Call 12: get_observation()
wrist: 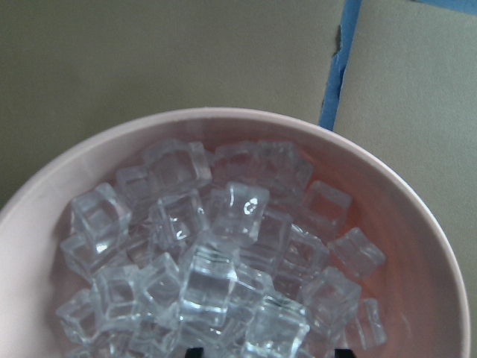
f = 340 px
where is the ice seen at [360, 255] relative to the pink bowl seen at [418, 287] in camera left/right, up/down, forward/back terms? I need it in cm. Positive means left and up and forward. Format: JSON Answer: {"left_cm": 1.9, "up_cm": 1.0, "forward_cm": 2.3}
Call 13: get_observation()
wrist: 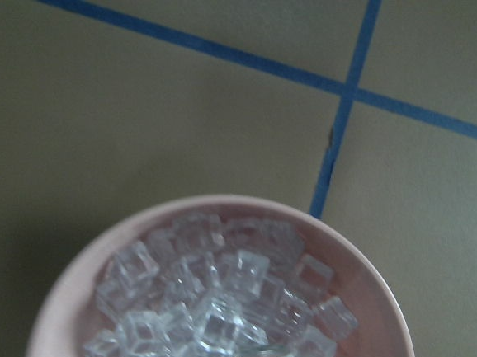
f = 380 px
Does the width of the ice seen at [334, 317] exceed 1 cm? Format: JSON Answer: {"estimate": true}
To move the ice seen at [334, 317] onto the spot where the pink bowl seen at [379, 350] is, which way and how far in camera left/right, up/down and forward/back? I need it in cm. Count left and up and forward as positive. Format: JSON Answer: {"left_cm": -2.2, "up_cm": -1.2, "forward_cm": -2.1}
